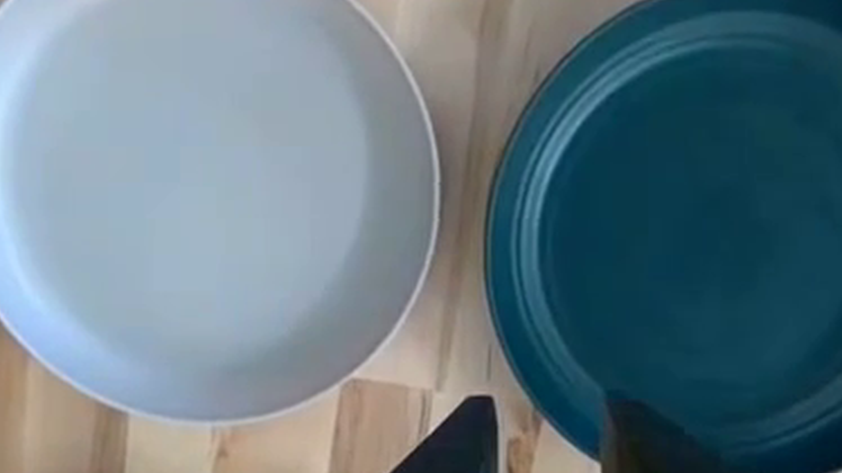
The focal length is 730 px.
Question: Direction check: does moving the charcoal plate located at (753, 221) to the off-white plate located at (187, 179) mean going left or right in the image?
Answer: Left.

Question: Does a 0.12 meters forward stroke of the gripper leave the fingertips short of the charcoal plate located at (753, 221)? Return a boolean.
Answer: True

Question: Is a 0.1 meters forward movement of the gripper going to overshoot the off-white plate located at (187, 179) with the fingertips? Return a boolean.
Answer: False

